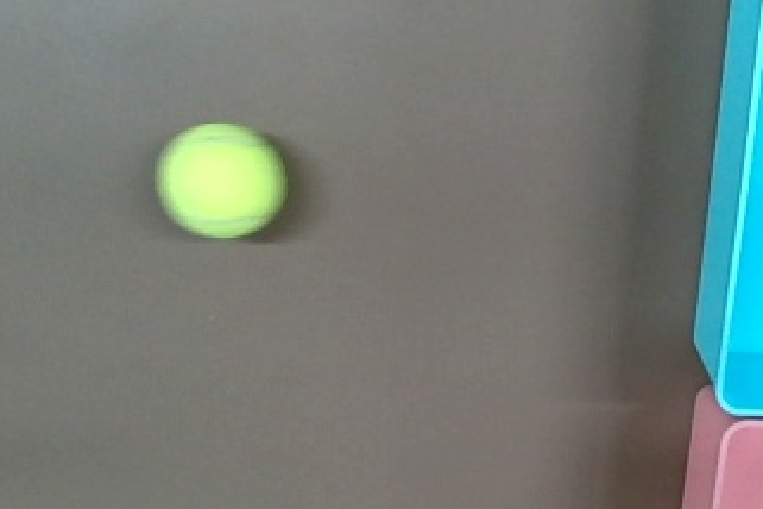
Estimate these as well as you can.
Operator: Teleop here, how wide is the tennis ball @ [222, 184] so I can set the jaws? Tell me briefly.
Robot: Edge to edge, the tennis ball @ [222, 184] spans 7.4 cm.
